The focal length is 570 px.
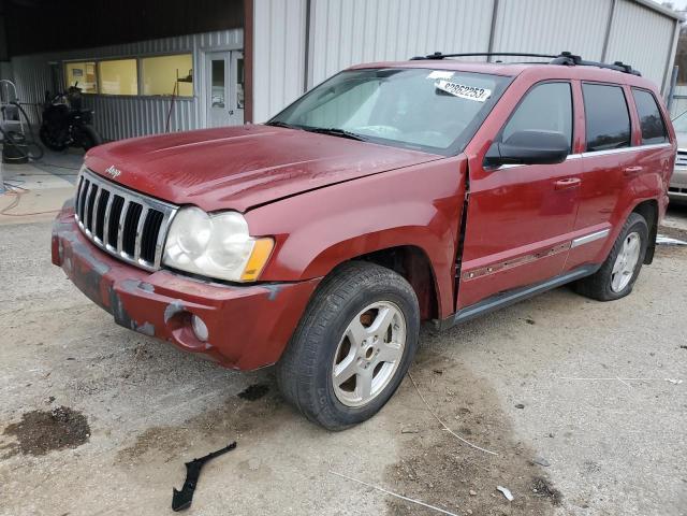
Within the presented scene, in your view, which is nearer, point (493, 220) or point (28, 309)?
point (493, 220)

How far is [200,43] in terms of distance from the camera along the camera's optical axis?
10789mm

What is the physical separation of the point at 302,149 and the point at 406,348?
116 cm

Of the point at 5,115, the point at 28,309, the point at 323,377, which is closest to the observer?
the point at 323,377

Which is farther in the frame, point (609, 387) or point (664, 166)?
point (664, 166)

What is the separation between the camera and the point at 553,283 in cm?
393

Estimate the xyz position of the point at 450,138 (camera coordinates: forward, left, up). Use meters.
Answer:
(3.06, -0.58, 0.64)

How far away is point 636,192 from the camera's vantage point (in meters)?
4.37

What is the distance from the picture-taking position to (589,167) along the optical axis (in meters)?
3.74

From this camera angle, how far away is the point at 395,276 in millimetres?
2738

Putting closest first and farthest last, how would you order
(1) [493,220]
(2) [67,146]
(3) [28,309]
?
(1) [493,220], (3) [28,309], (2) [67,146]

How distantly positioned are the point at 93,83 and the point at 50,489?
1527cm

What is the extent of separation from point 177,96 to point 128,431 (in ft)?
33.8

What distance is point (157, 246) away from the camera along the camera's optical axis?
237 cm

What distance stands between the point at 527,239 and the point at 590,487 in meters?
1.44

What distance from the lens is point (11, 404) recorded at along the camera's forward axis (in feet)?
9.28

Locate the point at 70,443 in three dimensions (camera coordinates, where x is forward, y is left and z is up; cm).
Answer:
(257, 123, -84)

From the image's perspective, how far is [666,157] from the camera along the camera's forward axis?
4.73m

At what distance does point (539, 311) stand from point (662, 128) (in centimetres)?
189

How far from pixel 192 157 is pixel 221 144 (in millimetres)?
341

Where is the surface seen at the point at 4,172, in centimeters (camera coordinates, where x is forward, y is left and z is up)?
(995, 593, 149)

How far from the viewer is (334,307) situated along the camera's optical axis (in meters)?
2.46

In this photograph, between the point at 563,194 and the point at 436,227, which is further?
the point at 563,194
